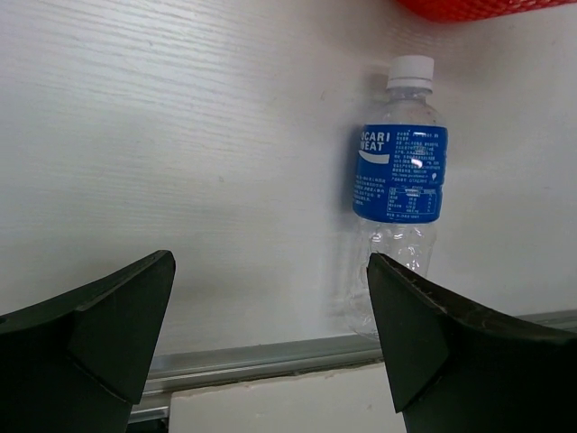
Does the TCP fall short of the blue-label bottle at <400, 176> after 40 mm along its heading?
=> Yep
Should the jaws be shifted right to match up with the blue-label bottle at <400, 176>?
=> Yep
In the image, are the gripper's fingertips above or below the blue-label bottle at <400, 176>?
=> Below
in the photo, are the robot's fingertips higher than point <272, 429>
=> Yep
